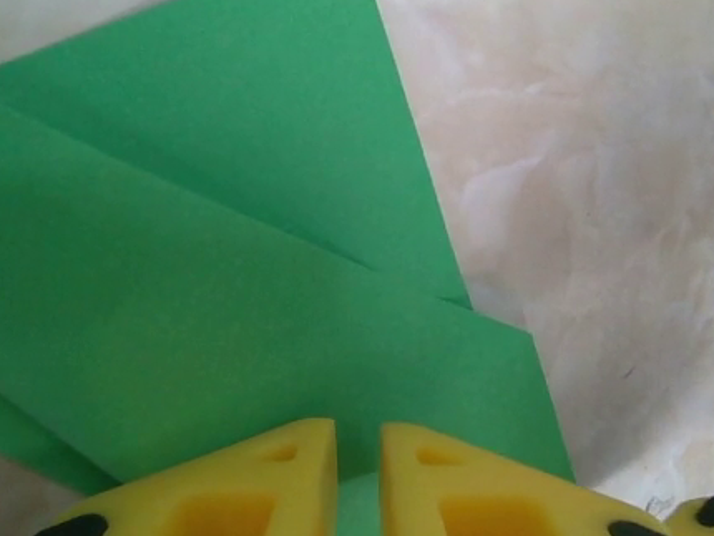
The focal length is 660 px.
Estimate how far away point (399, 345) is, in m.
0.10
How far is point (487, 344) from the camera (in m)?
0.11
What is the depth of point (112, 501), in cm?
6.6
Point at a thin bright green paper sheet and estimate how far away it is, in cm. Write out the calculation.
Pixel: (148, 319)
Endpoints: (105, 468), (220, 208)
Apparent span = √((220 - 105)² + (468 - 208)²) = 284 px
Real span ≈ 3.3 cm
Depth = focal length × real span / apparent span = 660 × 3.3 / 284 = 7.7 cm
